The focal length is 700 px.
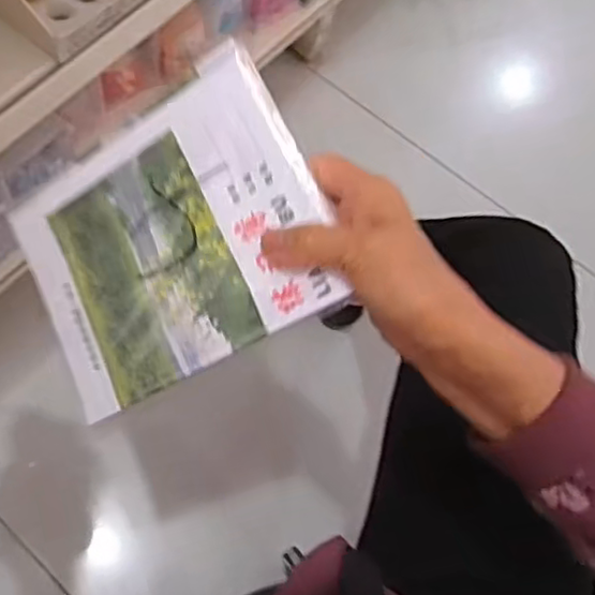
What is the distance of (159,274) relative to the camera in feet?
1.344

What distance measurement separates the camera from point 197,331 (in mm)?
402

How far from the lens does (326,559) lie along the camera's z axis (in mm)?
569

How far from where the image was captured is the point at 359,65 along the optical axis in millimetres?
1195

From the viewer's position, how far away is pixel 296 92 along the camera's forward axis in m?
1.071

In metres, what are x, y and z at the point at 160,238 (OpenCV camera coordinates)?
(-0.083, -0.036, 0.409)

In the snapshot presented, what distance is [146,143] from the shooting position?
404mm

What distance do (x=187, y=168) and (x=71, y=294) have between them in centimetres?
11.2

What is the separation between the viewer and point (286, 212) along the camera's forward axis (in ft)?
1.259

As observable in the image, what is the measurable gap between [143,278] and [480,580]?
35.7 cm

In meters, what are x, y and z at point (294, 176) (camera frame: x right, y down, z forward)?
(-0.004, -0.068, 0.384)

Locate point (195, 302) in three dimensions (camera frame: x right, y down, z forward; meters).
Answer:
(-0.061, 0.002, 0.403)

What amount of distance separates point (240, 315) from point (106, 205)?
111 millimetres

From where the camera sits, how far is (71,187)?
0.424m

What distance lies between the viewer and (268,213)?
1.270ft
